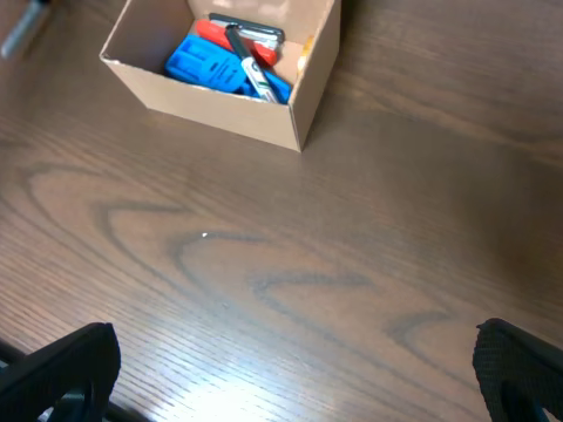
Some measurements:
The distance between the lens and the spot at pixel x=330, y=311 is 0.368 meters.
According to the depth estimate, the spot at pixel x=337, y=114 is 0.417 meters from the camera.
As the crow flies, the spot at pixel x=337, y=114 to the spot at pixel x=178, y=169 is 0.186 meters.
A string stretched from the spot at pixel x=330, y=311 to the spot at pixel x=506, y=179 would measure 0.222 meters.
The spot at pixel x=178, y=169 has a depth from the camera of 0.426 meters.
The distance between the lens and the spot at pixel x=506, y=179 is 0.377 meters.
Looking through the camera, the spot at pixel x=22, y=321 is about 0.406 meters away.
